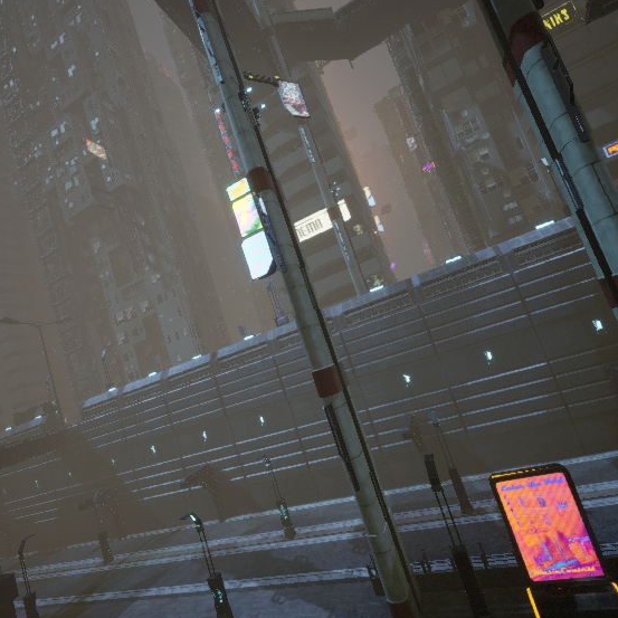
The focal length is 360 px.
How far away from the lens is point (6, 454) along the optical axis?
1255 inches

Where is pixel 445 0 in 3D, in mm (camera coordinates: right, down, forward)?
(12590, -28582, 34488)

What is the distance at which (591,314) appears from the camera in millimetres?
22222

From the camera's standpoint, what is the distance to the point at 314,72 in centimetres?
4944

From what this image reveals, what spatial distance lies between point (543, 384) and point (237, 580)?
862 inches

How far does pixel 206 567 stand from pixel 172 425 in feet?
42.4

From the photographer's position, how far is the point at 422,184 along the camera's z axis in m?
77.7

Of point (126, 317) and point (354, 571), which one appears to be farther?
point (126, 317)

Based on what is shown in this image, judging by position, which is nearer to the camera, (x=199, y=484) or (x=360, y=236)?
(x=199, y=484)

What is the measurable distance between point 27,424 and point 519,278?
2034 inches

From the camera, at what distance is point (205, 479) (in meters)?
29.5

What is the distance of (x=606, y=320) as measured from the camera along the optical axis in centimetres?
2199

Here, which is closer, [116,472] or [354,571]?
[354,571]

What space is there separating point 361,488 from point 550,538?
9.42m

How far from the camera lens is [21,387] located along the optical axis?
2439 inches

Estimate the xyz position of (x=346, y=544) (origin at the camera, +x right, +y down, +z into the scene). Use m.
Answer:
(2.16, 13.61, 20.31)

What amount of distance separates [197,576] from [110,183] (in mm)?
49921

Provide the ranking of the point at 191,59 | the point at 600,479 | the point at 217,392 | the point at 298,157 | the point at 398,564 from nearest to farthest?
the point at 398,564
the point at 600,479
the point at 217,392
the point at 298,157
the point at 191,59

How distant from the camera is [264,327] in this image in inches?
2865

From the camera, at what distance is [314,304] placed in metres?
15.8

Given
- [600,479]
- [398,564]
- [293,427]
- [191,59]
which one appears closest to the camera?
[398,564]

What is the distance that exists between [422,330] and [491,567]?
46.4 feet

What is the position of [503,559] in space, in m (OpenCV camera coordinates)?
(8.37, 10.82, 15.43)
